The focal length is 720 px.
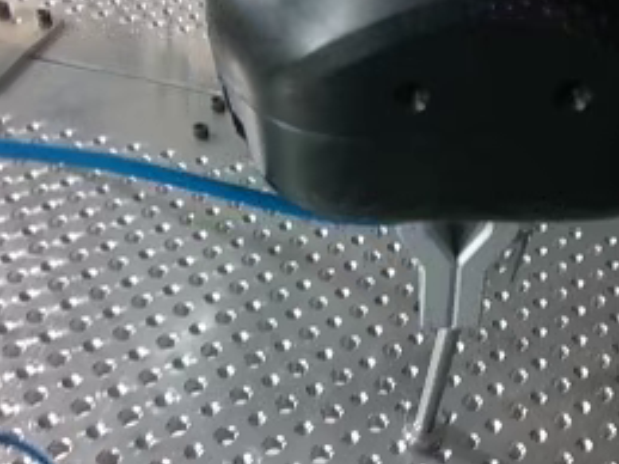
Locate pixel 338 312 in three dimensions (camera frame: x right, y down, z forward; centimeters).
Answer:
(1.4, 3.9, 35.4)

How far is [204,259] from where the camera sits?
0.377 m

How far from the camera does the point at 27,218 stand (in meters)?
0.394

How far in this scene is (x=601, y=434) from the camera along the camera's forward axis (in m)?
0.306

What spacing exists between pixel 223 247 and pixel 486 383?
151 millimetres

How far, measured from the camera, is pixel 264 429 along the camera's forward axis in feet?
1.000

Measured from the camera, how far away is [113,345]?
335 millimetres

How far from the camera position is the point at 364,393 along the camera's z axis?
319 mm

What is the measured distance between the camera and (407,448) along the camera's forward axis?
299 mm

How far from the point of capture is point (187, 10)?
566 millimetres

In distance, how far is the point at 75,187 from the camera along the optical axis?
1.355 feet

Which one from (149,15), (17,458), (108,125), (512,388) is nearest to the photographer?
(17,458)

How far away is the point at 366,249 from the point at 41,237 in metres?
0.163

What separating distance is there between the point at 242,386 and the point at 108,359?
0.060m

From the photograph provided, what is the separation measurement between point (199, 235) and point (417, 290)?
11.8 centimetres

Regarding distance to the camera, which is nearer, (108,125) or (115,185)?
(115,185)

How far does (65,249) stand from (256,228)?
0.309 feet

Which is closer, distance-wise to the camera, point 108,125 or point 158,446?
point 158,446

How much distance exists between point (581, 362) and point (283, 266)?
6.16 inches

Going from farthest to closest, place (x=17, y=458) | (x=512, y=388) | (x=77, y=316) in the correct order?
(x=77, y=316), (x=512, y=388), (x=17, y=458)

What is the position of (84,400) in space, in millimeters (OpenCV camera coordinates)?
(-93, 71, 315)

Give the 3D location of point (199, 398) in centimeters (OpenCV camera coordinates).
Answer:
(-4.7, 7.1, 31.6)

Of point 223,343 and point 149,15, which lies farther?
point 149,15
